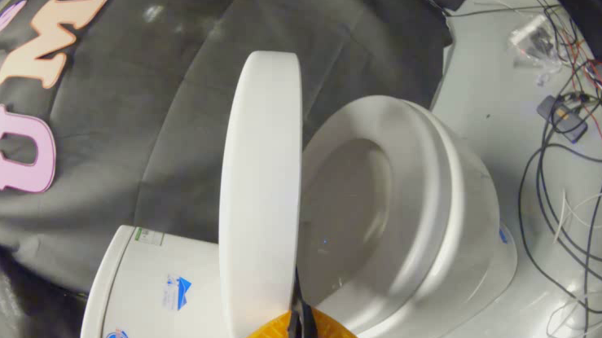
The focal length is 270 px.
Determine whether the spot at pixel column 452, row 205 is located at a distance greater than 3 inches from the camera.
Yes
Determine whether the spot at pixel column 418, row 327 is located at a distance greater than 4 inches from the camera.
Yes
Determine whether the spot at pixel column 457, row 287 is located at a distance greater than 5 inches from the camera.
Yes
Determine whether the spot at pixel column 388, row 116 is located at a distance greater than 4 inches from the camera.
Yes
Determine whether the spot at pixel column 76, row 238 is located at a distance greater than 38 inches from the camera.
No
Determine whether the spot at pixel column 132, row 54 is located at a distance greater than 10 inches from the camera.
Yes
